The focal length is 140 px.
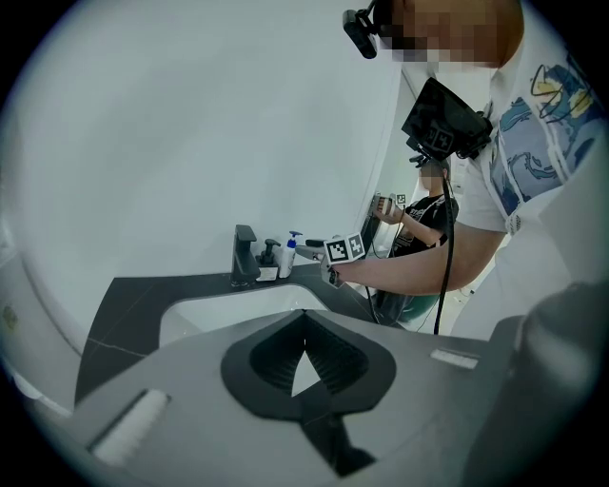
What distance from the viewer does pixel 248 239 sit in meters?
0.332

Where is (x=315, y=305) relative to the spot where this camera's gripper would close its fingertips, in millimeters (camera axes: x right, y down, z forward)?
(24, 155, 334)

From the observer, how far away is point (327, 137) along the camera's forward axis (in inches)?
18.06

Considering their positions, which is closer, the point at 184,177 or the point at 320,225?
the point at 184,177

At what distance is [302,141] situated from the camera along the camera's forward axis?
41.7 centimetres

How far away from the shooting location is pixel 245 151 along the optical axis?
0.344m

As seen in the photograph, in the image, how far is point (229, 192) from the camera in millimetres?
366

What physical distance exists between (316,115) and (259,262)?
0.539 meters

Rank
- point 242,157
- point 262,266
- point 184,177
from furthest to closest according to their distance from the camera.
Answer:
1. point 262,266
2. point 242,157
3. point 184,177

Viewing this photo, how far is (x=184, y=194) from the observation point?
11.71 inches

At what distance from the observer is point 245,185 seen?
382 mm

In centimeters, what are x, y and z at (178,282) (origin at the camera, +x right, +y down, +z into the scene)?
(-37.3, 11.8, 33.2)

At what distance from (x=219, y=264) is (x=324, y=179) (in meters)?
0.490

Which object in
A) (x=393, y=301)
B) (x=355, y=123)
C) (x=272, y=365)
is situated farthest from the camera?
(x=393, y=301)

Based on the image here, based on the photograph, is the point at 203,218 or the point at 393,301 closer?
the point at 203,218

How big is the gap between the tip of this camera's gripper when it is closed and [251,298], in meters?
0.363

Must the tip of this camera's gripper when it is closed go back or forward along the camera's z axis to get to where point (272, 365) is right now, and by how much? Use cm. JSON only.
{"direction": "back", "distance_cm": 4.3}

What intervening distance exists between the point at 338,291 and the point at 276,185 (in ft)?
1.424

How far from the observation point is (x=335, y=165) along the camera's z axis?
0.531 m

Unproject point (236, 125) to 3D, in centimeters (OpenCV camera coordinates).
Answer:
(-18.4, -31.1, 29.7)

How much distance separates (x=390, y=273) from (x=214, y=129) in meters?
0.561

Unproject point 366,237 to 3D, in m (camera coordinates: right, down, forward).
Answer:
(0.686, -0.053, 1.539)

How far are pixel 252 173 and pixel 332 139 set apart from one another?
332 millimetres

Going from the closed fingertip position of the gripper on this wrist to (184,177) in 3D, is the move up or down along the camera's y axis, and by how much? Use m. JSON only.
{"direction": "up", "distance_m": 0.217}

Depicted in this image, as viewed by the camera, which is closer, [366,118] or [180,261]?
[180,261]

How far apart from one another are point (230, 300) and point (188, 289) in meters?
0.124

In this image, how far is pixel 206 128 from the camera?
10.28 inches
